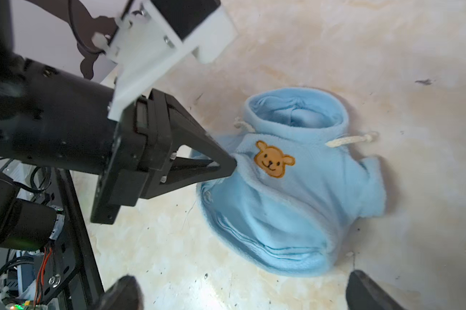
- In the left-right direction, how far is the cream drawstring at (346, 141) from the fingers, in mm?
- right 100 millimetres
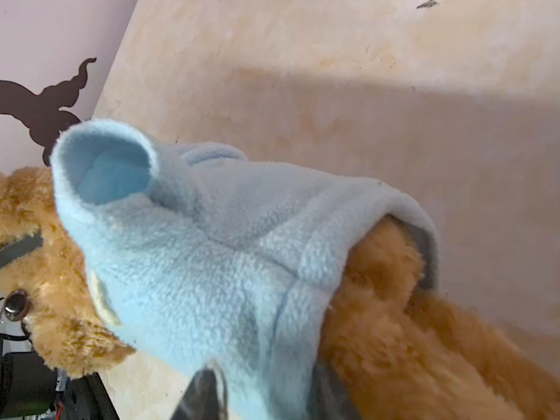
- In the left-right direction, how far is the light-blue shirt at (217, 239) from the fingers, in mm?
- left 10 millimetres
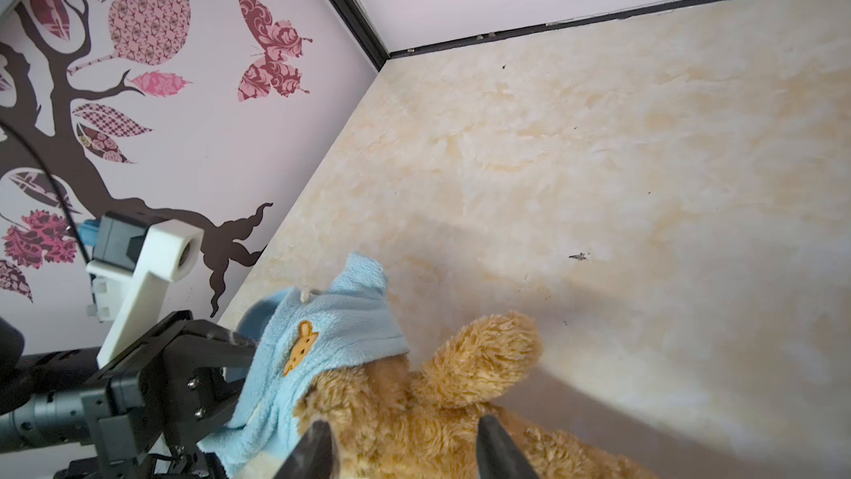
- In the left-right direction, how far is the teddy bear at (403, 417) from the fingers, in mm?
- right 3 millimetres
